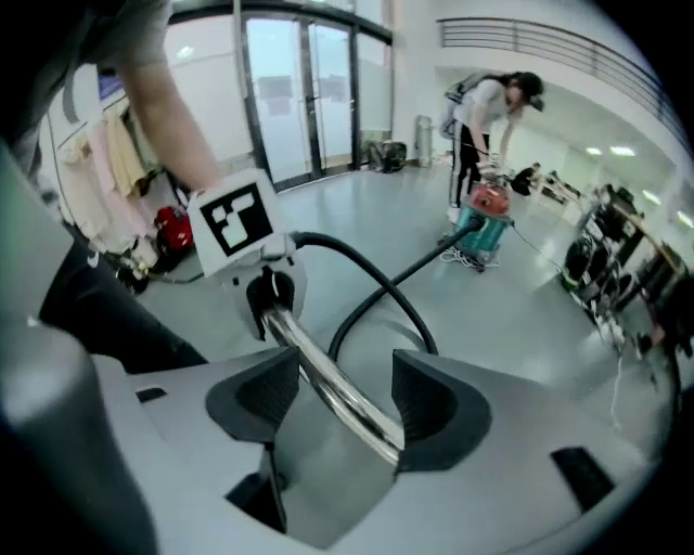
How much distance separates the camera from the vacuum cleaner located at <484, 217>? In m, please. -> 0.719 m
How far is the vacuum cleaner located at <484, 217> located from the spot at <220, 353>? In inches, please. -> 60.8 in
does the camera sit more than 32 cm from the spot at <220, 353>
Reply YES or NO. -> YES
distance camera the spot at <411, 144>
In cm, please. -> 292.0 cm
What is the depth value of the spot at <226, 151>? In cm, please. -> 147.5 cm
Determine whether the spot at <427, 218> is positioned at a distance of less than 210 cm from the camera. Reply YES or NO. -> YES
